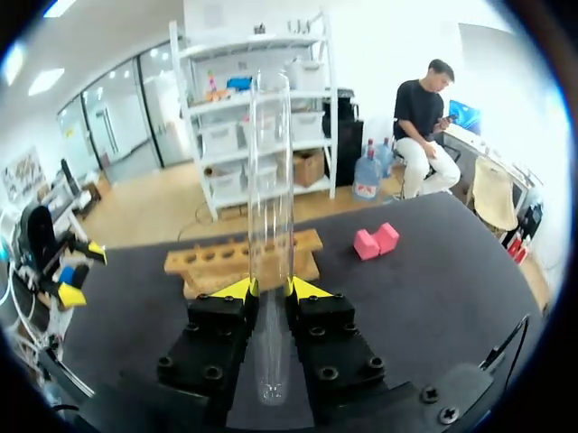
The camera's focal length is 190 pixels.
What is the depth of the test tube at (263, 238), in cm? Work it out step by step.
Physical size ~ 2.2 cm
Opposite edges: (249, 238), (291, 238)
Size in pixels = 291 - 249 = 42 px
Distance = focal length * physical size / size in pixels = 190 * 2.2 / 42 = 10.0 cm
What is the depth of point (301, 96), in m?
1.213
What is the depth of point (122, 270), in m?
0.334
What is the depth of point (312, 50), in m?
1.321
